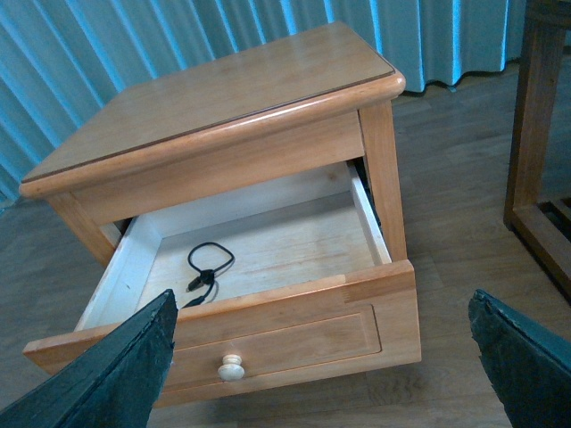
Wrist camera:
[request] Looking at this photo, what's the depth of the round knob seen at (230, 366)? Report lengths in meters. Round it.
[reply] 0.33
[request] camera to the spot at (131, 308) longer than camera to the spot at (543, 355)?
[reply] yes
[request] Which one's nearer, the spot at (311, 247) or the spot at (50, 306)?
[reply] spot at (311, 247)
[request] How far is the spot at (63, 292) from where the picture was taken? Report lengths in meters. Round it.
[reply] 1.09
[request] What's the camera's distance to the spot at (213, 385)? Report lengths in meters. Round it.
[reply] 0.38
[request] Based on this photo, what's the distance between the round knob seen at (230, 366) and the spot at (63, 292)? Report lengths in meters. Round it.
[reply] 0.99
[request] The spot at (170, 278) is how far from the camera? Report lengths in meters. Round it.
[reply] 0.53
